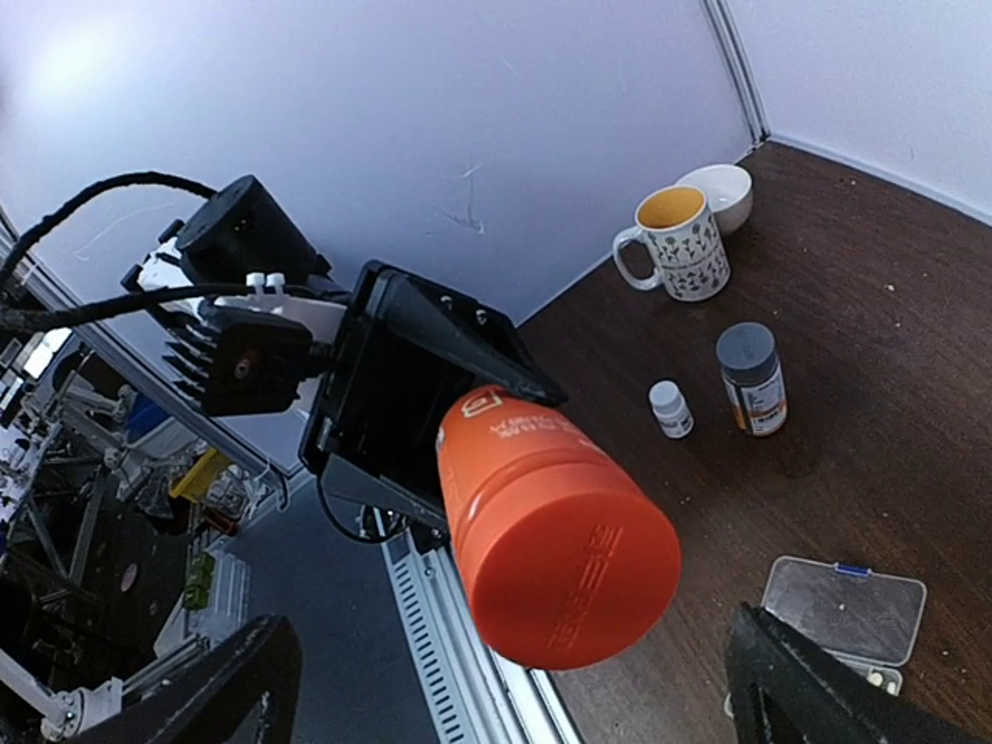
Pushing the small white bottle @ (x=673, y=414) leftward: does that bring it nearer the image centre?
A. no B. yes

B.

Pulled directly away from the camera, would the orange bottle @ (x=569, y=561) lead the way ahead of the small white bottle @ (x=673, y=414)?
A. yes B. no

B.

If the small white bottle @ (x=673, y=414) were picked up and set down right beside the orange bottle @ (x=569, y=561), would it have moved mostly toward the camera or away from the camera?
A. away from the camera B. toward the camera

B.

